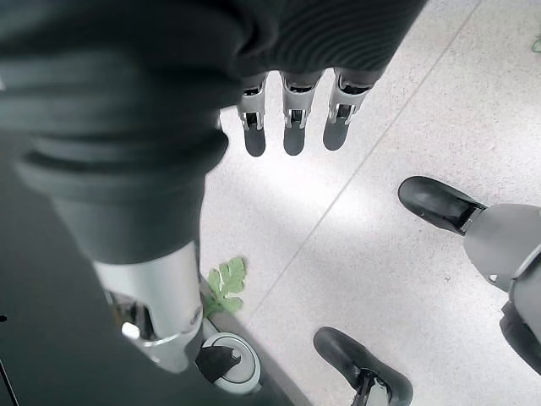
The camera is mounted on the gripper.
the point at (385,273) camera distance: 54 centimeters
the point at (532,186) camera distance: 43 centimeters
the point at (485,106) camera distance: 46 centimeters
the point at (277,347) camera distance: 64 centimeters
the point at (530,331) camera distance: 19 centimeters
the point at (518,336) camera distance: 20 centimeters
